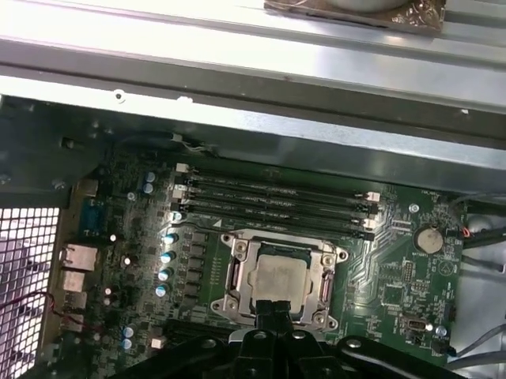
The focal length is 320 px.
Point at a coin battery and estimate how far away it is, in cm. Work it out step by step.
Pixel: (429, 238)
Opposite edges: (413, 240), (443, 240)
Apparent span = 443 - 413 = 30 px
Physical span ≈ 2.3 cm
Distance from the camera = focal length × physical span / apparent span = 320 × 2.3 / 30 = 24.5 cm
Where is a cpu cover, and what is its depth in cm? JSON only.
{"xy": [236, 272], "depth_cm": 24.8}
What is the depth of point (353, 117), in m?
0.11
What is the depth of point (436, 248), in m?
0.24
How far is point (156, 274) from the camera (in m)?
0.25
